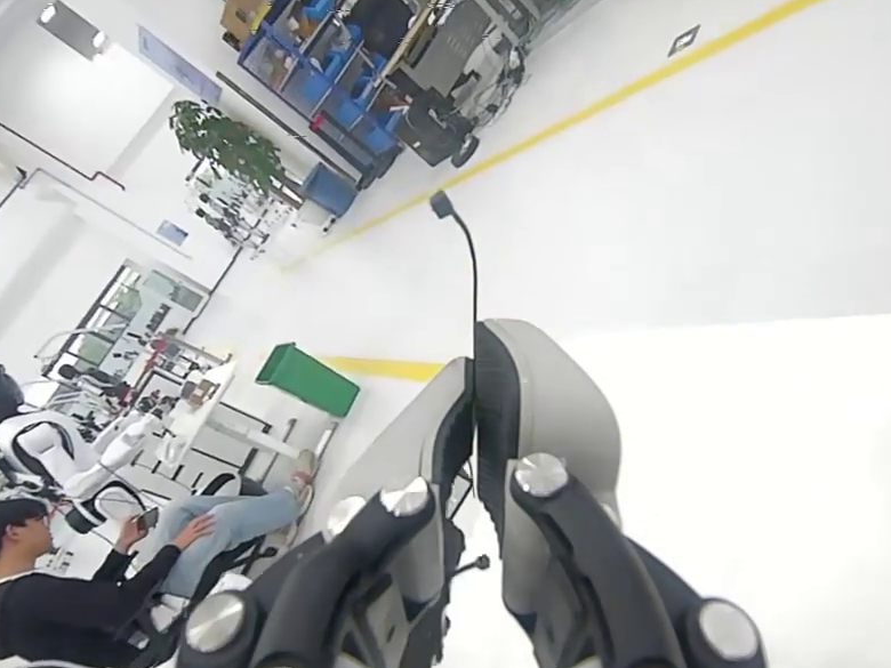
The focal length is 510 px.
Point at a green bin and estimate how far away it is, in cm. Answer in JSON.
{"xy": [287, 368], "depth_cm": 256.0}
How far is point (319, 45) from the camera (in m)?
4.36
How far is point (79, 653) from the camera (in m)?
1.73
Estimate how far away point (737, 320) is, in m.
1.30
